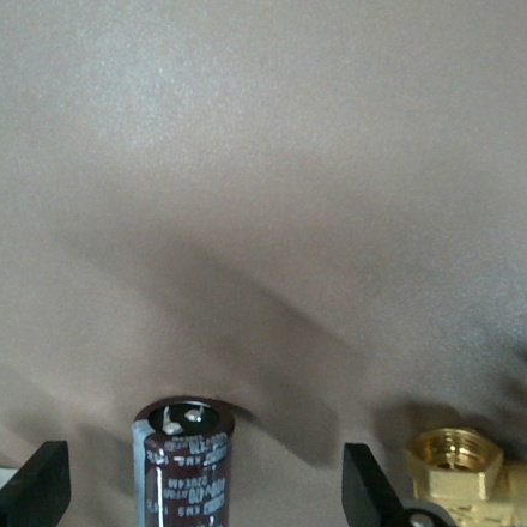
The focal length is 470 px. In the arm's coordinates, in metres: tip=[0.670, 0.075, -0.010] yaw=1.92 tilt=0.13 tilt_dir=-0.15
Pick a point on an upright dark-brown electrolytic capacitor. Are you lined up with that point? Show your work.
Upright dark-brown electrolytic capacitor: pixel (183, 486)
Going straight down, the gripper lands at: (205, 467)
Gap right in the image ~ -0.001 m
Gap up in the image ~ 0.014 m (measured parallel to the ground, though from here the point appears below the landing spot)
Image right, in the arm's axes = (cos(yaw), sin(yaw)) = (cos(1.92), sin(1.92)) = (-0.342, 0.940)
Image up, in the arm's axes = (-sin(yaw), cos(yaw)) = (-0.940, -0.342)
Move = gap right * image right + gap up * image up = -0.001 * (-0.342, 0.940) + 0.014 * (-0.940, -0.342) = (-0.013, -0.006) m
Goal = tip + move = (0.670, 0.075) + (-0.013, -0.006) = (0.657, 0.069) m
Length of the move = sqrt((-0.013)**2 + (-0.006)**2) = 0.014 m
Lined up (within 0.02 m)? 0.014 < 0.02, so yes
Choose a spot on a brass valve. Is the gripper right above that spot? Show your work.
Brass valve: pixel (465, 473)
Going straight down, the gripper lands at: (205, 467)
Gap right in the image ~ 0.076 m
Gap up in the image ~ 0.019 m
Image right, in the arm's axes = (cos(yaw), sin(yaw)) = (cos(1.92), sin(1.92)) = (-0.342, 0.940)
Image up, in the arm's axes = (-sin(yaw), cos(yaw)) = (-0.940, -0.342)
Move = gap right * image right + gap up * image up = 0.076 * (-0.342, 0.940) + 0.019 * (-0.940, -0.342) = (-0.044, 0.065) m
Goal = tip + move = (0.670, 0.075) + (-0.044, 0.065) = (0.626, 0.140) m
Length of the move = sqrt((-0.044)**2 + 0.065**2) = 0.078 m
Lined up (within 0.02 m)? 0.078 >= 0.02, so no
